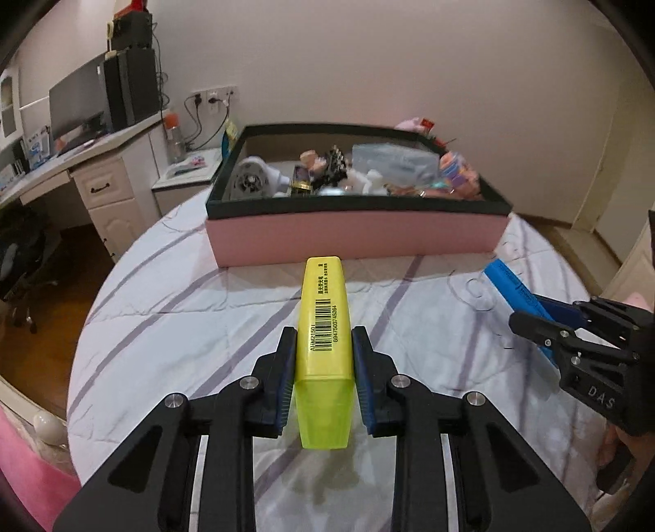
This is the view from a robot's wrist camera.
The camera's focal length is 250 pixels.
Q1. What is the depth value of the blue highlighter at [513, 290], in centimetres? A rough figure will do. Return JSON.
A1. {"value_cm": 15}

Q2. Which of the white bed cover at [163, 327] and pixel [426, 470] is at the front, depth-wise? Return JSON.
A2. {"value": "pixel [426, 470]"}

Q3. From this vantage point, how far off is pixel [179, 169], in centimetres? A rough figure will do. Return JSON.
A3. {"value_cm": 93}

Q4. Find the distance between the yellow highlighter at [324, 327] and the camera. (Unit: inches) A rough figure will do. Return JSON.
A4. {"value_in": 5}

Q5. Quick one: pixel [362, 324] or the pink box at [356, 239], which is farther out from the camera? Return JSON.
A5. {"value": "pink box at [356, 239]"}

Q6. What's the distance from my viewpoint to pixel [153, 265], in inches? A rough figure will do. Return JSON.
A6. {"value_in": 7}

